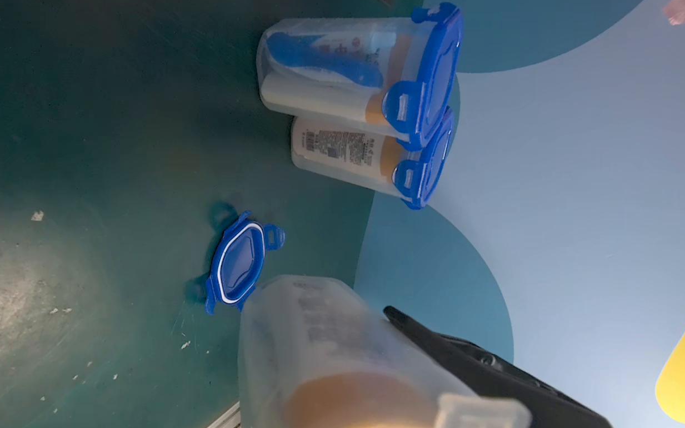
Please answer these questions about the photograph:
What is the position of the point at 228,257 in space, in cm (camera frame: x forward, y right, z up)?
(34.5, -11.2, -4.1)

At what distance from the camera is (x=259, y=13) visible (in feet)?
1.000

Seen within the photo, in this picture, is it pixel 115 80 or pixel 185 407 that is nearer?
pixel 115 80

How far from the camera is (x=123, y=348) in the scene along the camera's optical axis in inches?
9.99

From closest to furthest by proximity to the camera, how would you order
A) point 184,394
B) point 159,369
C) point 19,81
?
point 19,81 < point 159,369 < point 184,394

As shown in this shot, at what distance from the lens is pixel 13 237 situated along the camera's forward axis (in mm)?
165

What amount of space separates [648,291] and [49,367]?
0.776 metres

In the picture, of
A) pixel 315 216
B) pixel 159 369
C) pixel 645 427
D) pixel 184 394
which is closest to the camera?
pixel 159 369

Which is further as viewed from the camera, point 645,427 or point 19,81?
point 645,427

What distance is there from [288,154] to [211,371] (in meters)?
0.238

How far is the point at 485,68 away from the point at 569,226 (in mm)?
273

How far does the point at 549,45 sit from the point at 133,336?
0.702 metres

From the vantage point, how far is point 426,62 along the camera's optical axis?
0.912 ft

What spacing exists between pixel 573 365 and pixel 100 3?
2.640ft

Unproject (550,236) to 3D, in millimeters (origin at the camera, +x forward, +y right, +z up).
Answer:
(696, 326, -39)

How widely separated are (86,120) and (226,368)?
309 millimetres

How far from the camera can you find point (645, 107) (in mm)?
641

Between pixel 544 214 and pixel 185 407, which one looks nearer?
pixel 185 407

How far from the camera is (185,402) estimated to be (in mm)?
347

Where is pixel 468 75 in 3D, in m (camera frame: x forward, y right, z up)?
(0.712, 0.199, 0.214)

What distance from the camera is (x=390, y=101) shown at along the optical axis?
28.8cm

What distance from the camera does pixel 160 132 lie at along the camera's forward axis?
0.240 meters

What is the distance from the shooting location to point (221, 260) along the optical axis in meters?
0.331
